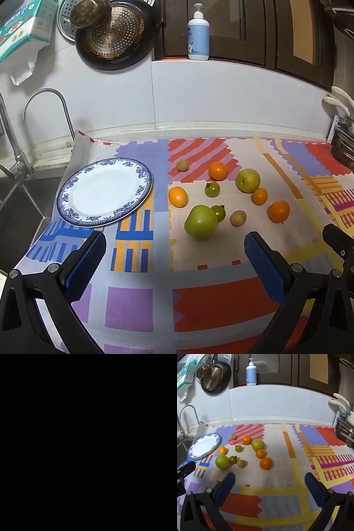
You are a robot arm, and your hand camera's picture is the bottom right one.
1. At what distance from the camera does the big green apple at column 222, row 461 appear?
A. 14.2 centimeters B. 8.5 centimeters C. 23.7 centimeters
C
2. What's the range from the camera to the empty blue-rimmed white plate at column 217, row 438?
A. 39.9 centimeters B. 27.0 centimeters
A
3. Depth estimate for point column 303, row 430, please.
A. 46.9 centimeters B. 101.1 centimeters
A
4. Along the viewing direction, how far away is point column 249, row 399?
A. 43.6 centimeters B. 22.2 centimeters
A
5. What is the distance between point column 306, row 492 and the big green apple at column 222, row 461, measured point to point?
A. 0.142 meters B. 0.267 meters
B
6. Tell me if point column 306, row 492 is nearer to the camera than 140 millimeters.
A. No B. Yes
A
